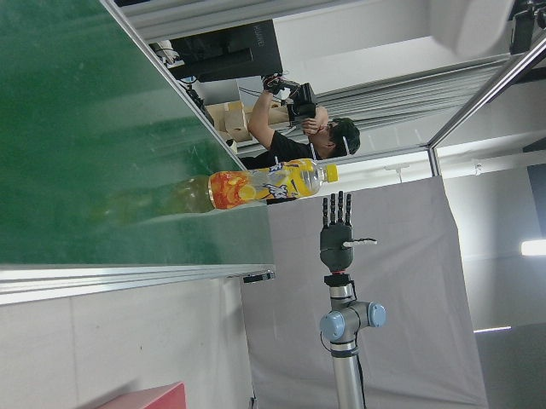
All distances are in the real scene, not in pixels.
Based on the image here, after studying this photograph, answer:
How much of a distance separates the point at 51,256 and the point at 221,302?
45.77 inches

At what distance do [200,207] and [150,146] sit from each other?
0.599 ft

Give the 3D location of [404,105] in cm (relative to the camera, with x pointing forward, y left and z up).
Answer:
(291.0, -96.5, 73.2)

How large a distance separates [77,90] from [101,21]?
0.341ft

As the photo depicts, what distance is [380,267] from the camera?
163.8 cm

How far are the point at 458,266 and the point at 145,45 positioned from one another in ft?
4.99

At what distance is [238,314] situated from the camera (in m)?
1.58

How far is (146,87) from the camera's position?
45.2 centimetres

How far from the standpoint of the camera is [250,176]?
69.6 centimetres

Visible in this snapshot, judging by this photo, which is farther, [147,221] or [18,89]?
[147,221]

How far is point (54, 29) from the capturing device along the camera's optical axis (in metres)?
0.29

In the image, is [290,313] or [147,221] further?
[290,313]

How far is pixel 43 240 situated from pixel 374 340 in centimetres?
155.5

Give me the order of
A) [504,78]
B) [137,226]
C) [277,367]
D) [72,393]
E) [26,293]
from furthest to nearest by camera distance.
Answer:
[277,367] → [504,78] → [72,393] → [137,226] → [26,293]

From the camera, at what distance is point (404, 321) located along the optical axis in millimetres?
1594

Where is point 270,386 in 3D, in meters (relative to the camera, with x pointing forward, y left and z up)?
(1.614, 0.014, -0.748)

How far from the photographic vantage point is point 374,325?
1.21 m

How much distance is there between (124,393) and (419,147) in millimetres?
1468

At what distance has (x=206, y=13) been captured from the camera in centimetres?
59.0

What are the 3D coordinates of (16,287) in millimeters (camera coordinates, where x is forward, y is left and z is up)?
(215, 141, -46)

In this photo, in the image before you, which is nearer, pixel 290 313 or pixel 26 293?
pixel 26 293

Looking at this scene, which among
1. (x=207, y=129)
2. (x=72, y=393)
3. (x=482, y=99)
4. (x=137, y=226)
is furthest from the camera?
(x=482, y=99)

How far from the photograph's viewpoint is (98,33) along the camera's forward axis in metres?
0.36
